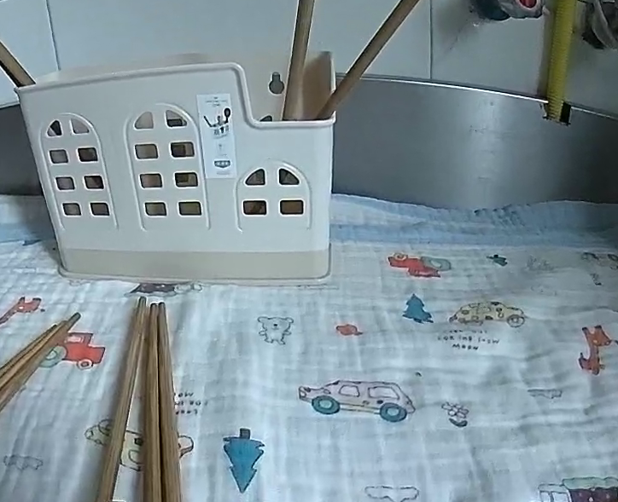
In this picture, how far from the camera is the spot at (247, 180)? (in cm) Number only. 31.2
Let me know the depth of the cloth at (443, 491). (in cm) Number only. 19.8
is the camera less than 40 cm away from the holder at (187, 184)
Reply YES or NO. YES
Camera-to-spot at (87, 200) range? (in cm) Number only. 32.3
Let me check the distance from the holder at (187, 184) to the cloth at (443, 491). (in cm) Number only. 22.0
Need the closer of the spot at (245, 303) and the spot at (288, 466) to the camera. spot at (288, 466)
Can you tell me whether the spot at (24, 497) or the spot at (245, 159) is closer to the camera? spot at (24, 497)
